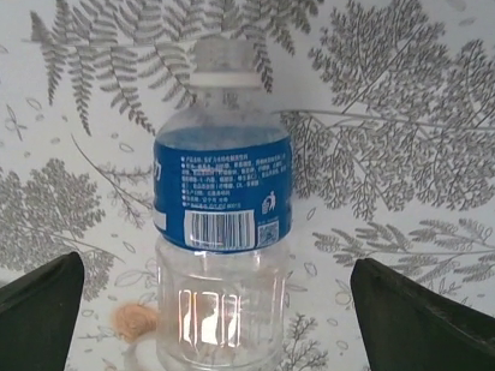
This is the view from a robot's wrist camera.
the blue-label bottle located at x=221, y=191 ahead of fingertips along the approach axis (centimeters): 4.7
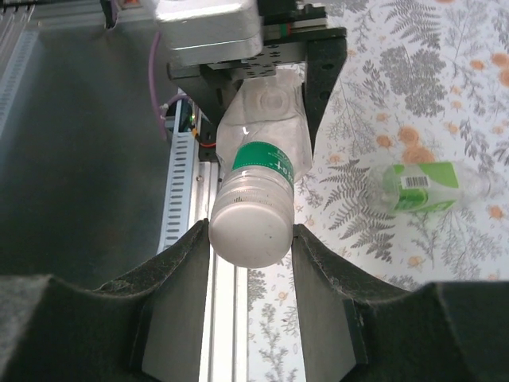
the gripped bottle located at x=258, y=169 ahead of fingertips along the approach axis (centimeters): 2.8
